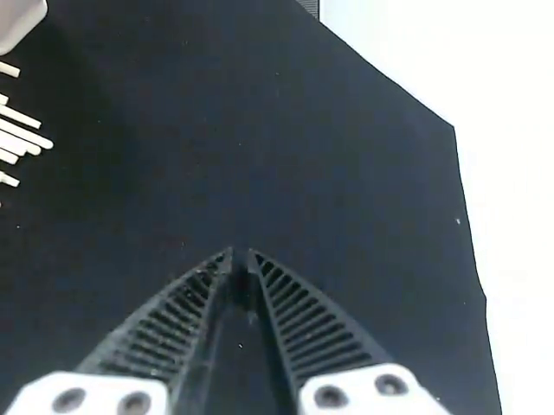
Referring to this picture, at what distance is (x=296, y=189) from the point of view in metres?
0.353

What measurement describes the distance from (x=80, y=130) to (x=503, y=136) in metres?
0.587

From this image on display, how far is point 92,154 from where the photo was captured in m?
0.254

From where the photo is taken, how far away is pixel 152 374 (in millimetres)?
82

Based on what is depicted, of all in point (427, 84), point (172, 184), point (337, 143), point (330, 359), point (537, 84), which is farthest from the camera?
point (427, 84)

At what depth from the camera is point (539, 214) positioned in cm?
54.1

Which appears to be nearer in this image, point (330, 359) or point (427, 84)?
point (330, 359)

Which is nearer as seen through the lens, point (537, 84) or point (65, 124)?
point (65, 124)

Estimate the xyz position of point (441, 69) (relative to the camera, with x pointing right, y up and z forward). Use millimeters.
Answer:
(294, 231, 682)

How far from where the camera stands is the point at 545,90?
577mm

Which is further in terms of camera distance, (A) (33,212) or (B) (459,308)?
(B) (459,308)

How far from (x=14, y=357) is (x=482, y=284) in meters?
0.485

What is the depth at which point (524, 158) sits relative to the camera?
0.573 metres

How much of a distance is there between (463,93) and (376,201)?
1.175ft

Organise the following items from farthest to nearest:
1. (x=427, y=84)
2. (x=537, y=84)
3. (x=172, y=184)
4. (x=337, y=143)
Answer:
1. (x=427, y=84)
2. (x=537, y=84)
3. (x=337, y=143)
4. (x=172, y=184)

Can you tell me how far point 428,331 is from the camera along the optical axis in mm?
391

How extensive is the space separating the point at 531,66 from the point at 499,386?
1.519ft

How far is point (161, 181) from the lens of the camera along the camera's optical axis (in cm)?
27.6

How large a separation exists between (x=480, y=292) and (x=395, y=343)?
7.33 inches

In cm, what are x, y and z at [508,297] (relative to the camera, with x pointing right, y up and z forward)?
(30.3, -12.2, 50.6)

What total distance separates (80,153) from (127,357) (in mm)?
197

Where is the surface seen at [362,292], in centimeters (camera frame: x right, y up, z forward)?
(8.1, -8.1, 35.6)

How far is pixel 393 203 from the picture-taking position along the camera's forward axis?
17.13 inches
